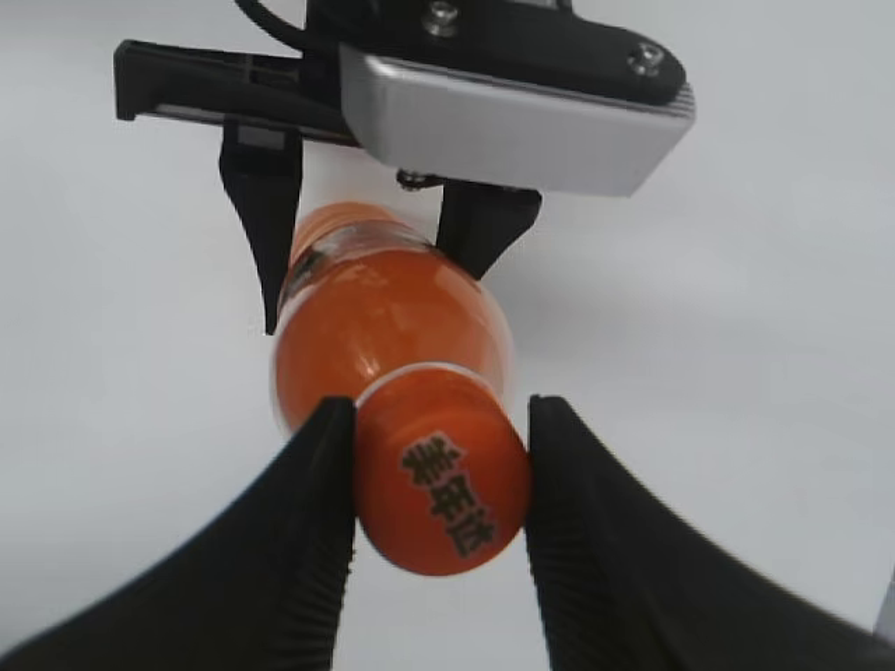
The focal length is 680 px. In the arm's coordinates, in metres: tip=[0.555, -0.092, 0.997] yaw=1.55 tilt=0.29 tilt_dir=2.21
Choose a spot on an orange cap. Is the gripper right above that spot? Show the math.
Orange cap: at (441, 489)
Where the gripper would land: (443, 453)
Gap right in the picture ≈ -0.004 m
Gap up in the picture ≈ 0.000 m
Picture right, in the arm's axes = (cos(yaw), sin(yaw)) = (cos(1.55), sin(1.55)) = (0.021, 1.000)
Picture up, in the arm's axes = (-sin(yaw), cos(yaw)) = (-1.000, 0.021)
Move = gap right × picture right + gap up × picture up = -0.004 × (0.021, 1.000) + 0.000 × (-1.000, 0.021) = (0.000, -0.004) m
New position = tip + move = (0.555, -0.092) + (0.000, -0.004) = (0.555, -0.096) m
Length of the move = √(0.000² + (-0.004)²) = 0.004 m
Lined up (within 0.02 m)? 0.004 < 0.02, so yes
